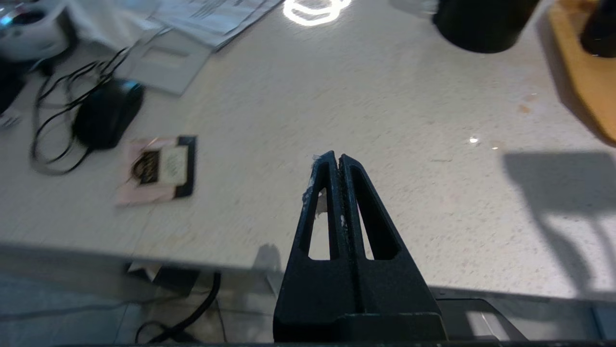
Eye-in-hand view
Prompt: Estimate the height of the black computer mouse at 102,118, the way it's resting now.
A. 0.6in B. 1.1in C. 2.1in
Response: B

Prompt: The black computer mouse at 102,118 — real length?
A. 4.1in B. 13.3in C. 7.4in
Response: A

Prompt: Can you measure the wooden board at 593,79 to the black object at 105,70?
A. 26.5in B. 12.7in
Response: A

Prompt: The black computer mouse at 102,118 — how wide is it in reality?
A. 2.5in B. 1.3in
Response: A

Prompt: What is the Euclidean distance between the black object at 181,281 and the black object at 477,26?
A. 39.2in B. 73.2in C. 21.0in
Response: A

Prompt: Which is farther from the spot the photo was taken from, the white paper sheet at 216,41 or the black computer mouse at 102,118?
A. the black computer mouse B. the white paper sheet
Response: B

